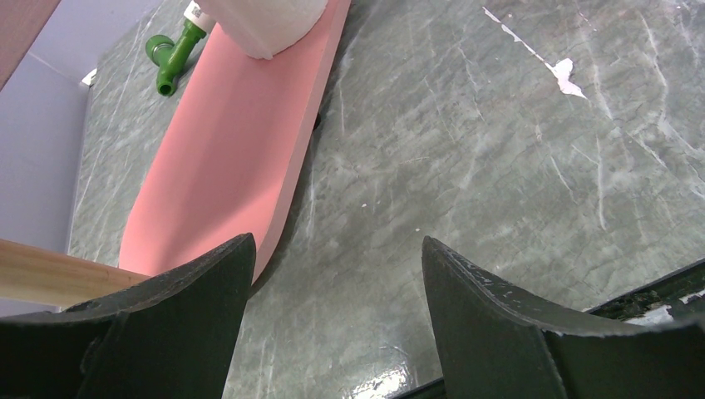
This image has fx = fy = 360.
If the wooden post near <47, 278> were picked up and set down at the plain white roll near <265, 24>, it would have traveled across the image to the right.
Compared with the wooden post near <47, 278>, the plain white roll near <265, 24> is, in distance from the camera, farther.
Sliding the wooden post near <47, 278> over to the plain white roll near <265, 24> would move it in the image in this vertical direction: up.
